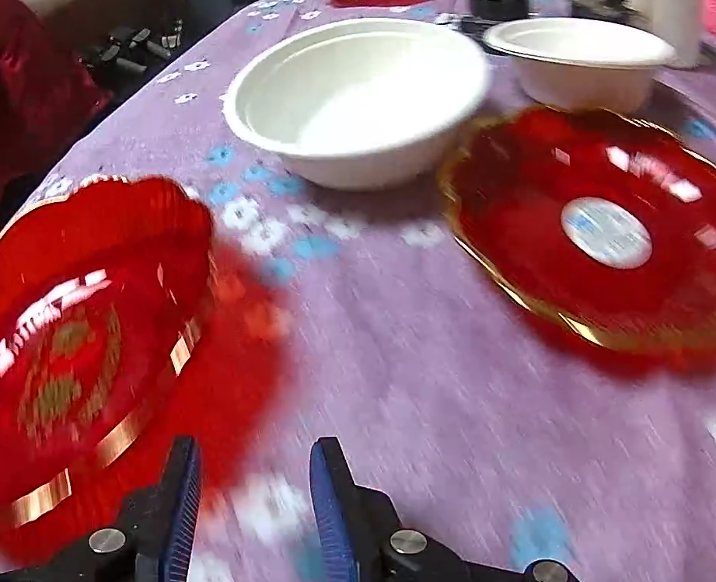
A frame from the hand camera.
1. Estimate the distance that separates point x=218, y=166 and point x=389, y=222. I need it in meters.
Roughly 0.138 m
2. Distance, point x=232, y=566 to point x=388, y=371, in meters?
Roughly 0.095 m
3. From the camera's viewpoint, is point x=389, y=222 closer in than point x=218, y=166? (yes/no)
Yes
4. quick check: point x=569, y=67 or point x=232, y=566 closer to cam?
Point x=232, y=566
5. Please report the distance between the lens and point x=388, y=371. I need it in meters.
Roughly 0.189 m
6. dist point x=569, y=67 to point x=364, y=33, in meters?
Roughly 0.139 m
